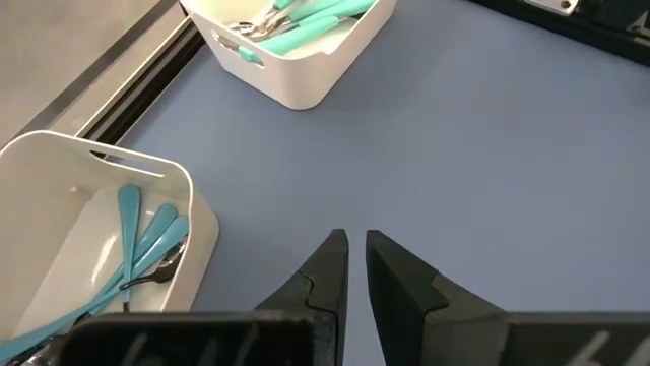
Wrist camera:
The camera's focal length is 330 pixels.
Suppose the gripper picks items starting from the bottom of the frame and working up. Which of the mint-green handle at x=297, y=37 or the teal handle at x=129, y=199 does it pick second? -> the mint-green handle
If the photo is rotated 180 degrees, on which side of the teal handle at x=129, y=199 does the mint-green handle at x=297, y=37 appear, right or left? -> left
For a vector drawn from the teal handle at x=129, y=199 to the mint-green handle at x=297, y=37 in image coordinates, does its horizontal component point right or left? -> right
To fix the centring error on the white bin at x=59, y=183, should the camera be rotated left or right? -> left
